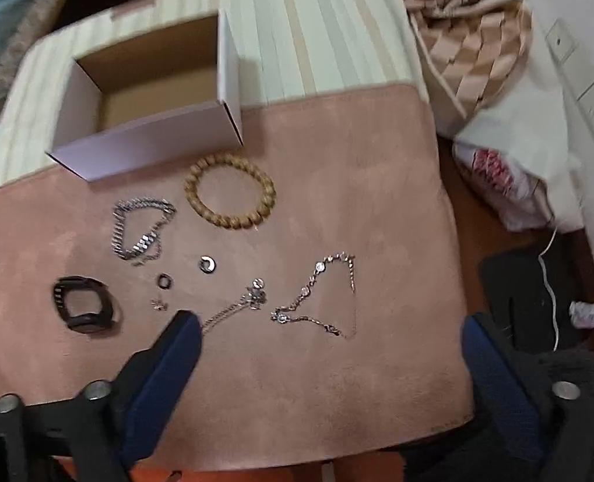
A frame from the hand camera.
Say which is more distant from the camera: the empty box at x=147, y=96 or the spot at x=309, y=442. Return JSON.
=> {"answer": "empty box at x=147, y=96"}
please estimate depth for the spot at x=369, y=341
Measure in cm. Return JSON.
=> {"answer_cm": 27.6}
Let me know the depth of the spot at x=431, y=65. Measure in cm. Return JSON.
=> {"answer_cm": 63.4}
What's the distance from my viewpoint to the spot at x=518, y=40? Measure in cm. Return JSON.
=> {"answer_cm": 53.8}
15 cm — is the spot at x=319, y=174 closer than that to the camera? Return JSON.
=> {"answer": false}
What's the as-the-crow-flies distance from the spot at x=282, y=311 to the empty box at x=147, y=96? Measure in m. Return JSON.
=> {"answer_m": 0.273}
